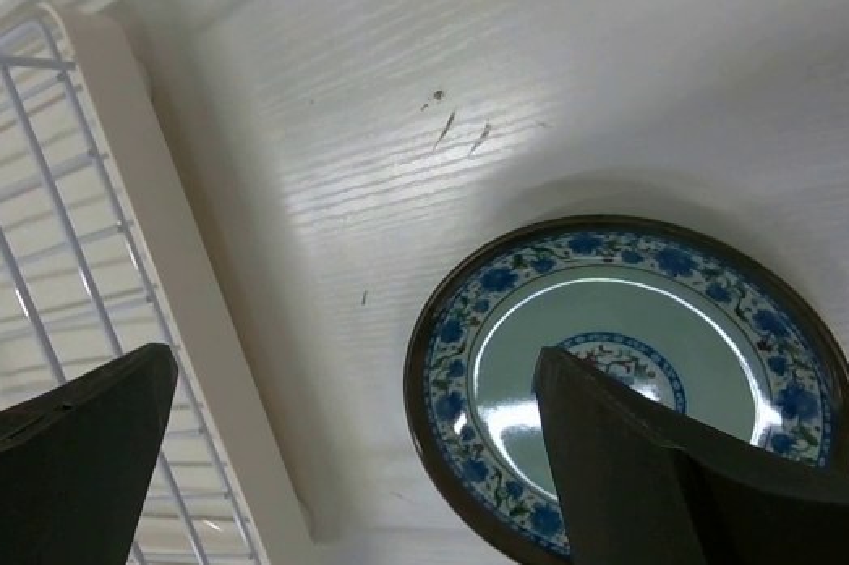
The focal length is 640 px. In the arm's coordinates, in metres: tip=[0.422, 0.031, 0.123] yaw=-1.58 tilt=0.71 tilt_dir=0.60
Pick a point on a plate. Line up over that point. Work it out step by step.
Plate: pixel (684, 319)
Going straight down, the gripper lands at: (475, 263)
Gap right in the image ≈ 0.070 m
Gap up in the image ≈ -0.014 m
Image right, in the arm's axes = (cos(yaw), sin(yaw)) = (cos(-1.58), sin(-1.58)) = (-0.009, -1.000)
Image up, in the arm's axes = (-sin(yaw), cos(yaw)) = (1.000, -0.009)
Move = gap right · image right + gap up · image up = 0.070 · (-0.009, -1.000) + (-0.014) · (1.000, -0.009) = (-0.015, -0.070) m
Target = tip + move = (0.422, 0.031) + (-0.015, -0.070) = (0.407, -0.039) m
Distance to move = √((-0.015)² + (-0.070)²) = 0.072 m
Lined up before moving (within 0.02 m)? 0.072 ≥ 0.02, so no
